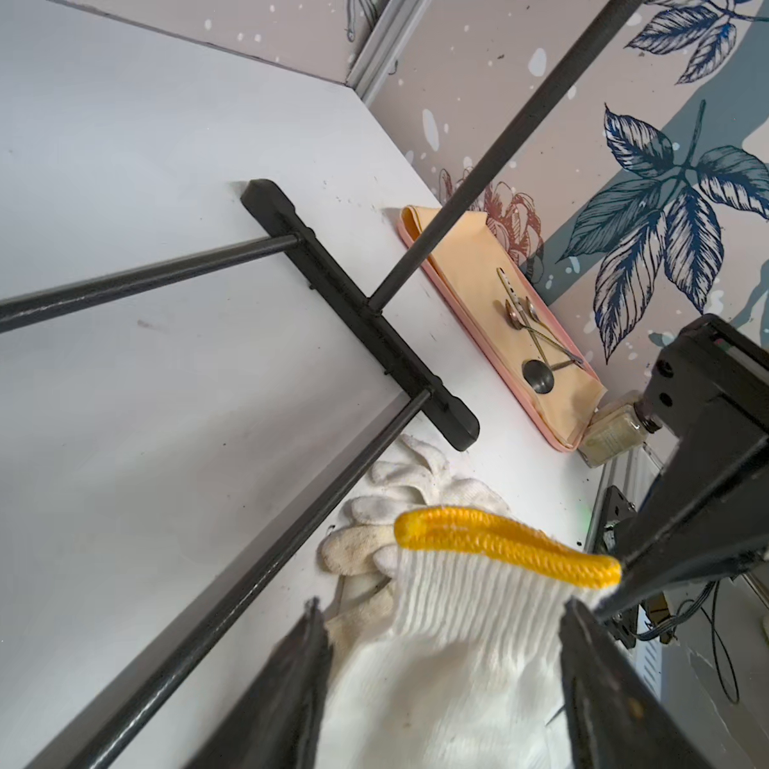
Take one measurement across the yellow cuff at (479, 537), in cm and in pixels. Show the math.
Physical size ≈ 7.4 cm
Edge pixels: (396, 519), (621, 569)
Apparent size = √((621 − 396)² + (569 − 519)²) = 230 px
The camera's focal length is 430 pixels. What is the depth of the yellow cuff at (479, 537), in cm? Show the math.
Depth = focal length × physical size ÷ apparent size = 430 × 7.4 ÷ 230 = 13.8 cm
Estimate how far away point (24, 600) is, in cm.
18.7
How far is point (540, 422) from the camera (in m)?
0.55
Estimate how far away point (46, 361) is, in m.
0.24
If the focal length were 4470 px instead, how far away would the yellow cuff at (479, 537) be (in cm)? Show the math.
Depth = focal length × physical size ÷ apparent size = 4470 × 7.4 ÷ 230 = 143.8 cm
